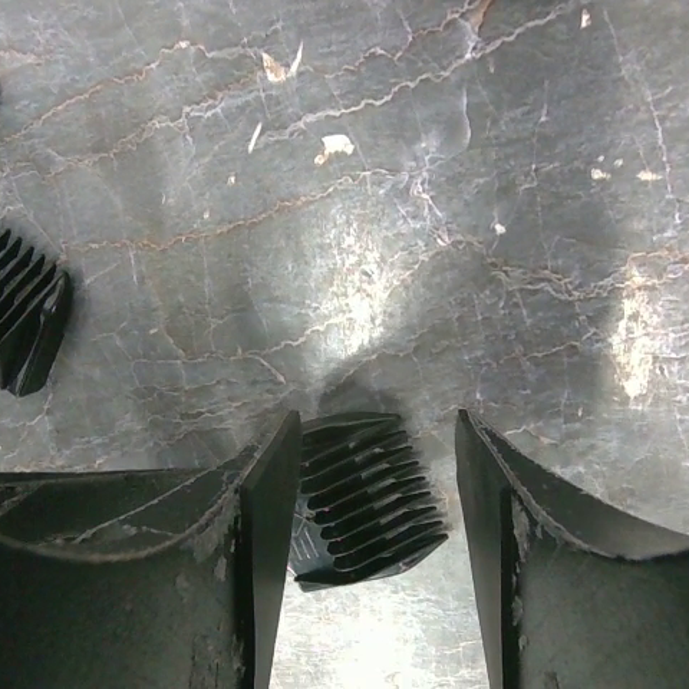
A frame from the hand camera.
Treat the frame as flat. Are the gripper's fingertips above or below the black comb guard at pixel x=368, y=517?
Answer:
above
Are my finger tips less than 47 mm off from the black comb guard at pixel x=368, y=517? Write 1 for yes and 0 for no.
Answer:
1
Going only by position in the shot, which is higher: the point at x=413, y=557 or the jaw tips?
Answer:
the jaw tips
